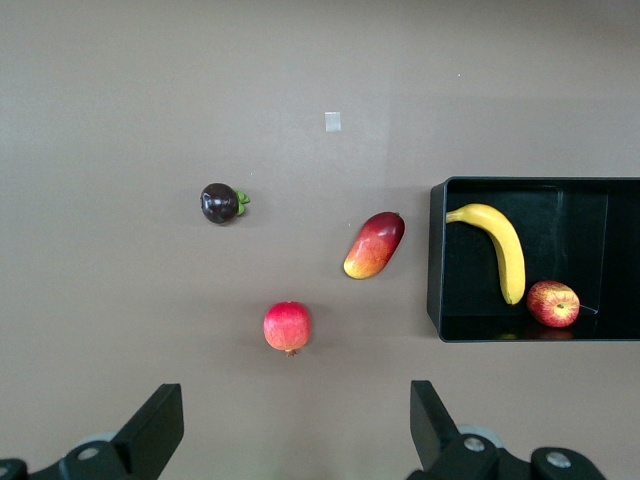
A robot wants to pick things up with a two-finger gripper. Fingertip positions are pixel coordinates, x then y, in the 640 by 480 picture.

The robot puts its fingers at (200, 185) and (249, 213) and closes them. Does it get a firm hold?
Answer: Yes

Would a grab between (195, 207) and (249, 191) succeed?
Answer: Yes

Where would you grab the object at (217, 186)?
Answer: [[223, 177], [226, 228]]

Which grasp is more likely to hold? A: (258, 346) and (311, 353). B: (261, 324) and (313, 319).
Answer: B

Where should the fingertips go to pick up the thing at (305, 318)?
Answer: [[260, 319], [314, 331]]

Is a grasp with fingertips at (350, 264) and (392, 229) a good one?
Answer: No

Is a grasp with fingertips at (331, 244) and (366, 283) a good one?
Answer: No

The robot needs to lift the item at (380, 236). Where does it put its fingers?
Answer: [[351, 233], [395, 256]]

